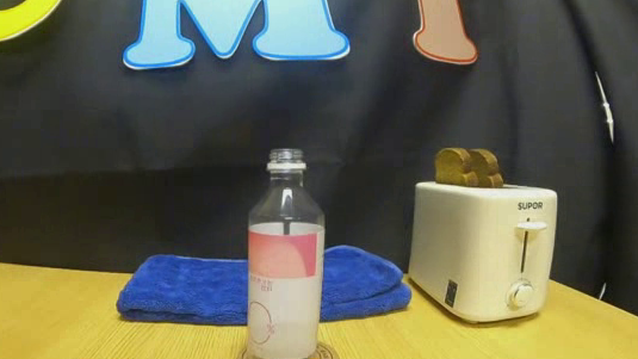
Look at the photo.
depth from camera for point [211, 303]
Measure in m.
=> 0.380 meters
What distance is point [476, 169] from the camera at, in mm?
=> 462 millimeters
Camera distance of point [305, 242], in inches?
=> 10.7 inches
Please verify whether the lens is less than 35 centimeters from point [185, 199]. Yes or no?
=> no
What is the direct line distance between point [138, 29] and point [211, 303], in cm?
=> 48.9 centimeters
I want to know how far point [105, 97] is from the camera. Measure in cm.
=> 50.4 centimeters
